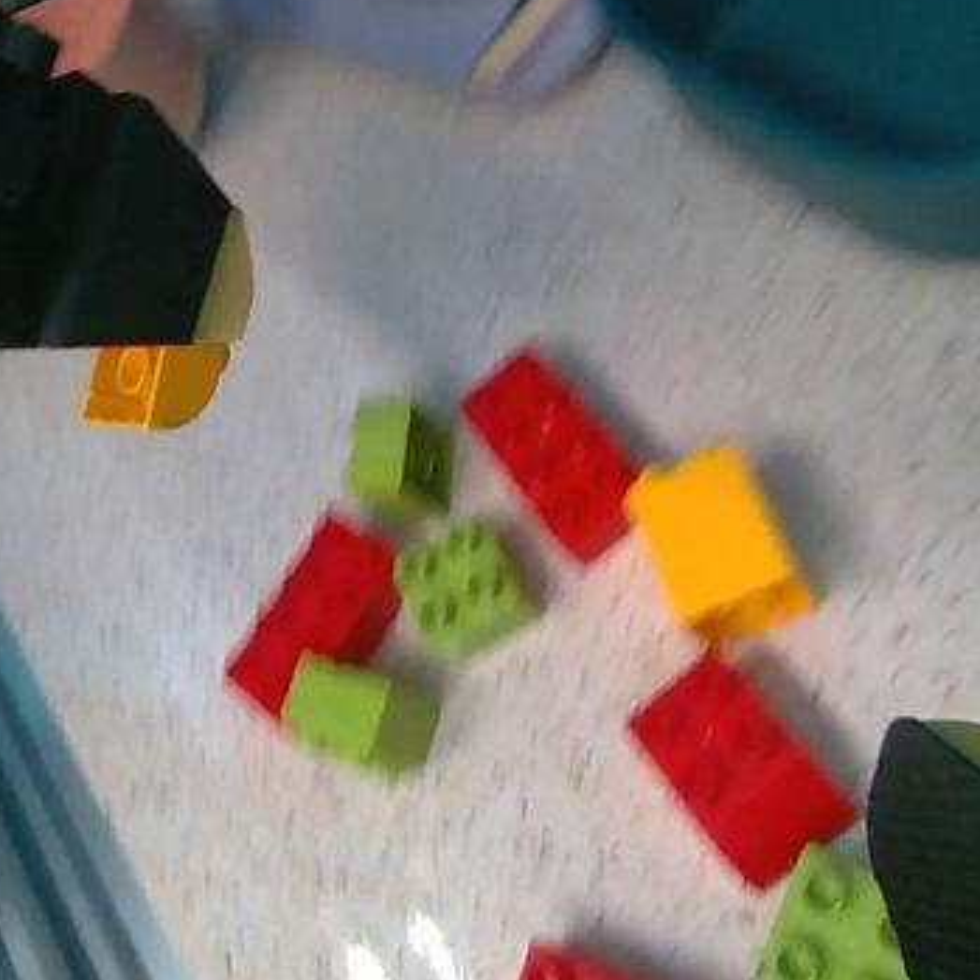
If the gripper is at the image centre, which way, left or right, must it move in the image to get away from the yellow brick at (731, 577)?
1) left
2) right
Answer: 1
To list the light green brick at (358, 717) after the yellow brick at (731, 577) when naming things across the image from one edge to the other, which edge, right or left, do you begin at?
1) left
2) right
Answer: 2
